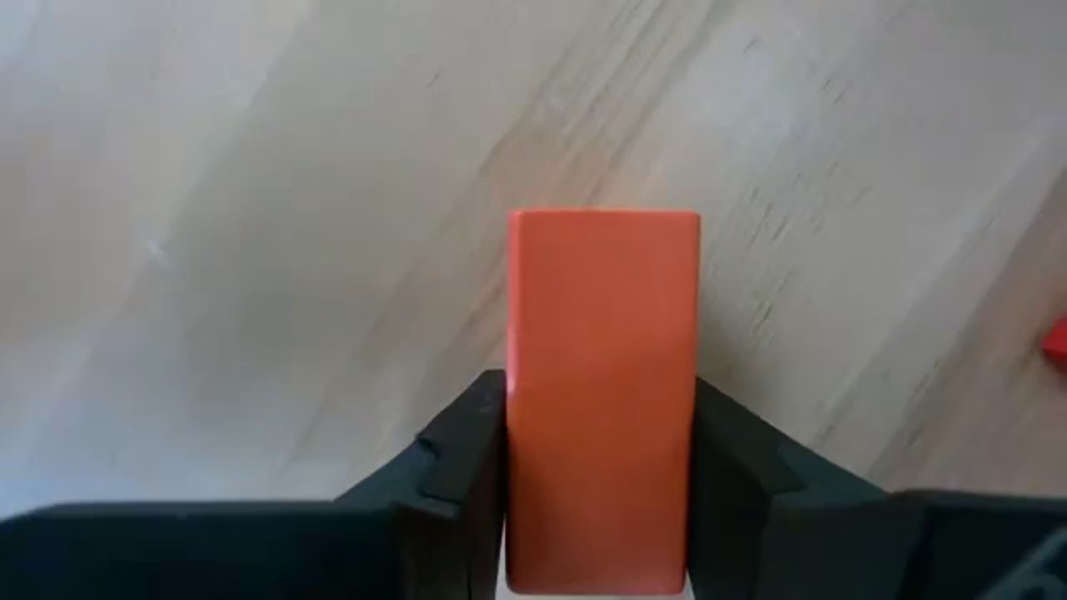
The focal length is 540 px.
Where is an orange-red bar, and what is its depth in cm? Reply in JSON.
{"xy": [606, 264], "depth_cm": 8.1}
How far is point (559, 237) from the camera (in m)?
0.081
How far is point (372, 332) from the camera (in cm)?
11.3
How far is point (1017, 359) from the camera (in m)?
0.110
